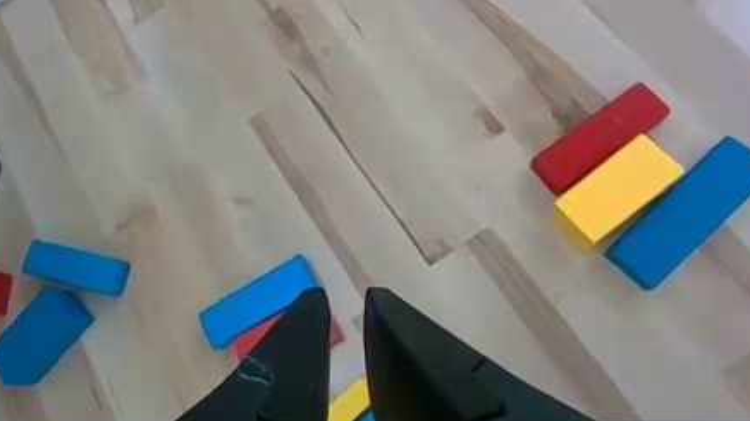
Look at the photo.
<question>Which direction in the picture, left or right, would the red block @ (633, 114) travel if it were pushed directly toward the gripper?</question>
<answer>left</answer>
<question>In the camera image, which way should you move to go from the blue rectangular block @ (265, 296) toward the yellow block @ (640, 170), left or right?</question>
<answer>right</answer>
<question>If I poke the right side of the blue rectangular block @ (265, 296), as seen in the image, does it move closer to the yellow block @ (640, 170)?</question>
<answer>no</answer>
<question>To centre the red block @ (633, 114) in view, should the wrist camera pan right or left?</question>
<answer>right</answer>
